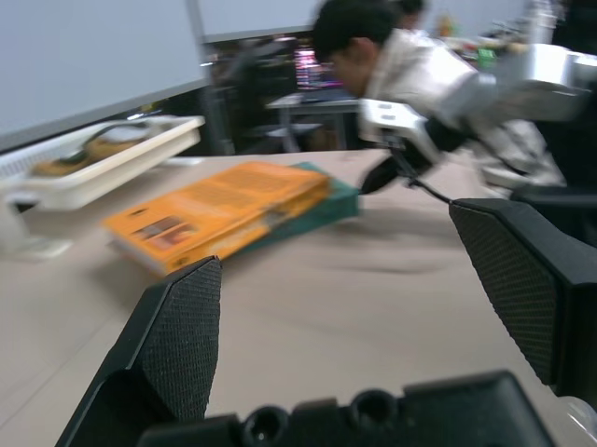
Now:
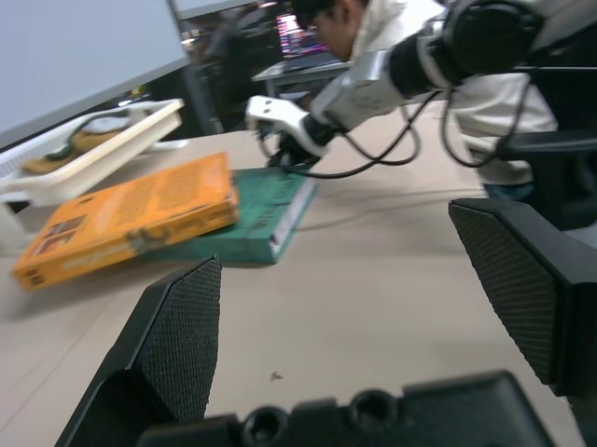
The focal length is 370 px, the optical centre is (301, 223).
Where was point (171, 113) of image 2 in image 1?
[191, 129]
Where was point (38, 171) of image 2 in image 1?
[51, 174]
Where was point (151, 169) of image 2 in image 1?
[163, 183]
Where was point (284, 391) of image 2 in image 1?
hidden
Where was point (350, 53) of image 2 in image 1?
[363, 92]
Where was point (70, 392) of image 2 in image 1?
[64, 411]
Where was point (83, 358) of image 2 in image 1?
[81, 374]
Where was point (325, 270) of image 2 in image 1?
[344, 303]
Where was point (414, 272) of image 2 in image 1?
[437, 314]
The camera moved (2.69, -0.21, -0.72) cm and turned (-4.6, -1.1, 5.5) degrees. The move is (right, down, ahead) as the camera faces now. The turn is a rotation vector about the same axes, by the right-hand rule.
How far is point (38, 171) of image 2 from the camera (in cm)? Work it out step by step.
Match in image 1: (51, 174)
Lens distortion: too large to triangulate
Estimated depth ≈ 53.8 cm
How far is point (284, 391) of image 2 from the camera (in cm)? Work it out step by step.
Match in image 1: hidden, so can't triangulate
Estimated depth ≈ 23.2 cm
